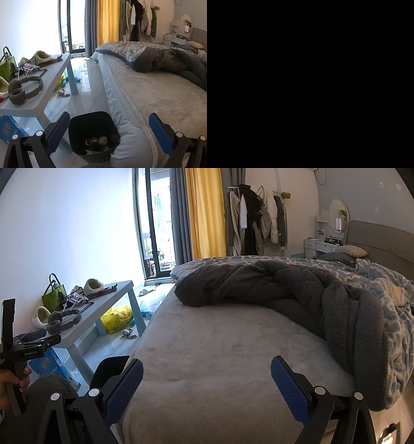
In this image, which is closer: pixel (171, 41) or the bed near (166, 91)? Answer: The bed near (166, 91), I think.
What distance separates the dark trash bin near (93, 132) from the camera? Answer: 59.3 cm from the camera.
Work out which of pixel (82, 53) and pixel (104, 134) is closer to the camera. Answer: Pixel (104, 134), by the look of it.
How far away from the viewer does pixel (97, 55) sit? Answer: 138.4 cm from the camera.
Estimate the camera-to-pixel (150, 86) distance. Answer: The camera is 39.7 cm from pixel (150, 86).
